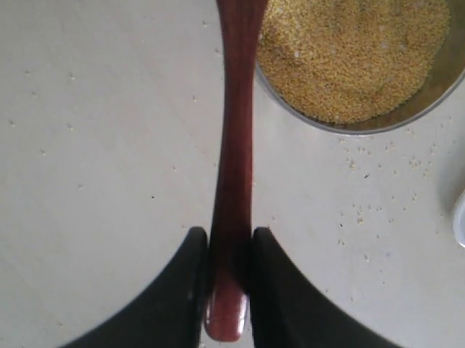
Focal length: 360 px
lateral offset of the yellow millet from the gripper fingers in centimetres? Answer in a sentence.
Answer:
In the left-right direction, the yellow millet is displaced from the claw by 6.6 cm to the right.
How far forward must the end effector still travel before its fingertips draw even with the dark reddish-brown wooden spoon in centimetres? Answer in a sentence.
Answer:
In the gripper's forward direction, the gap from the tips to the dark reddish-brown wooden spoon measures 0.9 cm.
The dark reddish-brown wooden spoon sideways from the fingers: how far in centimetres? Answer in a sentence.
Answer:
The TCP must translate sideways to align with the dark reddish-brown wooden spoon, by 0.4 cm to the right.
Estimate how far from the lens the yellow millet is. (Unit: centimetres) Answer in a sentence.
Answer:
The yellow millet appears at a camera distance of 20.5 cm.
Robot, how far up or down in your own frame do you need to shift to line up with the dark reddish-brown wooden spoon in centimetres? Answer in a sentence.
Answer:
Viewed through the wrist-mounted camera, the dark reddish-brown wooden spoon is displaced vertically from the gripper's boresight by 7.4 cm up.
